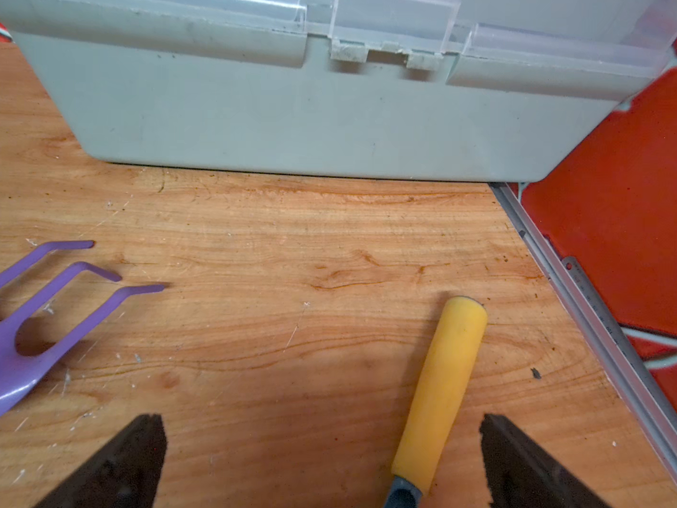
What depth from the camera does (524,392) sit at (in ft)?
0.64

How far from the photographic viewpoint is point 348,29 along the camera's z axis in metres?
0.18

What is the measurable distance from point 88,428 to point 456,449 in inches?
6.99

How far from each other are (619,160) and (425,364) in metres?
0.26

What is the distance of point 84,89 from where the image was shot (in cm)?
19.0

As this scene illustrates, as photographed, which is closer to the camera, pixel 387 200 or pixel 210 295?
pixel 210 295

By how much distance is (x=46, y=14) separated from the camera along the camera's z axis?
155mm

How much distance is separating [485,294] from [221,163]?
0.719ft

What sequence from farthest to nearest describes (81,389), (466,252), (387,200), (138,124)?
(387,200)
(466,252)
(138,124)
(81,389)

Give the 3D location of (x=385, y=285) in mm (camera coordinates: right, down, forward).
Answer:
(32, 20, 222)

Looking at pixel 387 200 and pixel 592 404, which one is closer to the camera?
pixel 592 404

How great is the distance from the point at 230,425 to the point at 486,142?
263 mm

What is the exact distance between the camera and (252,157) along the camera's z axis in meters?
0.25

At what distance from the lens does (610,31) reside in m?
0.25

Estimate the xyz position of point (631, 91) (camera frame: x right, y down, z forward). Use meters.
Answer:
(0.216, -0.112, 0.243)

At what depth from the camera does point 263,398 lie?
0.536 ft

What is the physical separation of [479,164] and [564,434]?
197mm

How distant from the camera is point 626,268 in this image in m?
0.28

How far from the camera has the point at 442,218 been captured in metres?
0.28

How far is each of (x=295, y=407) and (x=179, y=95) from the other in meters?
0.19

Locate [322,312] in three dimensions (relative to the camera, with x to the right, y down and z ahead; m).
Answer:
(-0.010, 0.034, 0.201)

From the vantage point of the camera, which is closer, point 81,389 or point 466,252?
point 81,389

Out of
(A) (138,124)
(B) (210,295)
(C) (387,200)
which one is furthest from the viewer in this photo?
(C) (387,200)
